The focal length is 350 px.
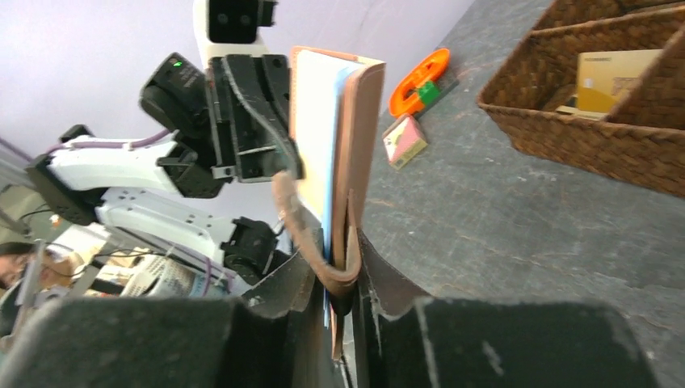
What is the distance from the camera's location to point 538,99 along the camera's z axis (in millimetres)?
383

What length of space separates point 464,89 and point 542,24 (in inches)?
7.78

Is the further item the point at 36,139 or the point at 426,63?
the point at 36,139

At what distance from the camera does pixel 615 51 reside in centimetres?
29.8

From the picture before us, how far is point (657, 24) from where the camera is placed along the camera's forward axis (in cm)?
25.2

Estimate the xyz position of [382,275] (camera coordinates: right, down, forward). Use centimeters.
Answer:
(1.1, 2.1, 9.2)

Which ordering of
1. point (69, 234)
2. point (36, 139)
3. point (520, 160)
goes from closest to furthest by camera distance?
1. point (520, 160)
2. point (36, 139)
3. point (69, 234)

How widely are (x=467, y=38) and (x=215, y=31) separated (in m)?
0.53

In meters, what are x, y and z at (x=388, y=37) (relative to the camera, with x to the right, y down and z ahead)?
(0.109, -0.357, 0.788)

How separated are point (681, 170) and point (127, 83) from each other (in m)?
0.84

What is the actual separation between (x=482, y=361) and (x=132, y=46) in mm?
840

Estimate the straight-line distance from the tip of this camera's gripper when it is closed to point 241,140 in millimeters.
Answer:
158

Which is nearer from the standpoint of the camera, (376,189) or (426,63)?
(376,189)

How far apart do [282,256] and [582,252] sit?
0.44 m

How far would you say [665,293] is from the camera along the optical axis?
21.9 centimetres

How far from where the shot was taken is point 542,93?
1.256ft

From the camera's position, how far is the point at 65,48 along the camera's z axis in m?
0.66

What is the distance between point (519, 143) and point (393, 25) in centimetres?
53.5

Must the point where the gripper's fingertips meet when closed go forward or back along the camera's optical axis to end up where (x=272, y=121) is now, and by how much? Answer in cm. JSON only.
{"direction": "forward", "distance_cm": 9.5}

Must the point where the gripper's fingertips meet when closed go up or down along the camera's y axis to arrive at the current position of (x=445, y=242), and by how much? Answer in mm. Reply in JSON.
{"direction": "down", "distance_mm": 37}

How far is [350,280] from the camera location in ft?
0.32

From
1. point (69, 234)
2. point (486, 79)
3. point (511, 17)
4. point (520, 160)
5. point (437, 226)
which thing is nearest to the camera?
point (520, 160)

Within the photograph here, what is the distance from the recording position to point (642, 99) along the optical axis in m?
0.23

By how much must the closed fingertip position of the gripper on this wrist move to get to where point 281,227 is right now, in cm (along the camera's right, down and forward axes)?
(-14.2, 6.2, 69.9)

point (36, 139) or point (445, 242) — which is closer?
point (445, 242)

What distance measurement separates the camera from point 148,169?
16.10 inches

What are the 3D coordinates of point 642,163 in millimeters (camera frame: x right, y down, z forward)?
(203, -21, 232)
